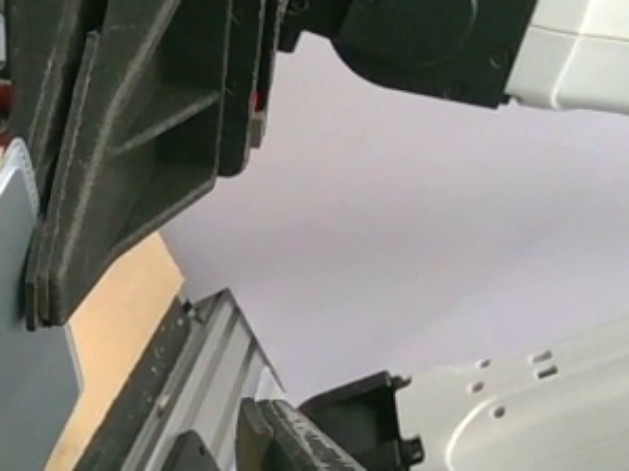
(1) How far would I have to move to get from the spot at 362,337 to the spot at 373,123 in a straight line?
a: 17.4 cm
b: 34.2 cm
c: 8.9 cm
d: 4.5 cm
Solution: a
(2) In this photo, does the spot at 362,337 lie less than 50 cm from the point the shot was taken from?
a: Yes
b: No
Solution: b
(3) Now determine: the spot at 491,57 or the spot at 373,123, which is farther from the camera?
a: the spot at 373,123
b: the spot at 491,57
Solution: a
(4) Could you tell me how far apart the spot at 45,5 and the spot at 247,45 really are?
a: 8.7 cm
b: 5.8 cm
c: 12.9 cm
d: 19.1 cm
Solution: b
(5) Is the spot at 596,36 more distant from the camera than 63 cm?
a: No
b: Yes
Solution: a
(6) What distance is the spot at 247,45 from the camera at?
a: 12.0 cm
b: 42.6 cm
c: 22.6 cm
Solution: c
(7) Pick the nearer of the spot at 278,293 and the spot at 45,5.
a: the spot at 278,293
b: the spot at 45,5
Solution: b
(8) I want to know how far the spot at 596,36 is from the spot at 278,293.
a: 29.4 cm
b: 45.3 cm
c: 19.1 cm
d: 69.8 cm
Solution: b
